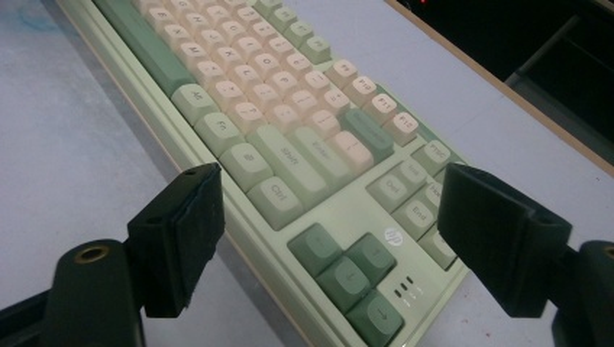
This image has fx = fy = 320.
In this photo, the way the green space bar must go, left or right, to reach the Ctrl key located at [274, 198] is right.
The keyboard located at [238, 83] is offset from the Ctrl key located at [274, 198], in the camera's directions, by 2.6 centimetres left, 6.5 centimetres up and 4.3 centimetres forward.
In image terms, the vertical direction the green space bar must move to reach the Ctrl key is down.
